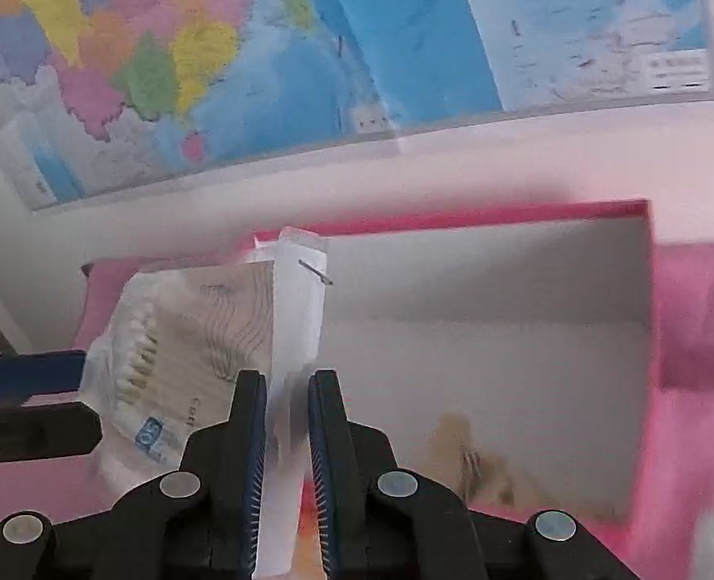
Q: What's the camera depth reading for the spot at 311,153?
A: 370 millimetres
B: 694 millimetres
A: A: 370 millimetres
Q: Distance, the spot at 664,229 to the spot at 442,61?
A: 101 millimetres
B: 172 millimetres
C: 502 millimetres
D: 294 millimetres
A: B: 172 millimetres
Q: What depth does the camera see the spot at 406,267 at?
A: 346 millimetres
B: 158 millimetres
C: 33 millimetres
D: 72 millimetres
A: A: 346 millimetres
Q: The spot at 442,61 nearer to the lens than the spot at 571,34?
A: No
B: Yes
A: A: No
Q: Need depth of the spot at 664,229 from the camera.
A: 278 millimetres
B: 432 millimetres
C: 179 millimetres
A: A: 278 millimetres
Q: Determine the distance from the spot at 647,323 to the spot at 431,18.
A: 127 millimetres
B: 227 millimetres
A: B: 227 millimetres
Q: What's the distance to the spot at 647,323 from the camera position?
A: 711 millimetres
B: 453 millimetres
C: 288 millimetres
A: C: 288 millimetres
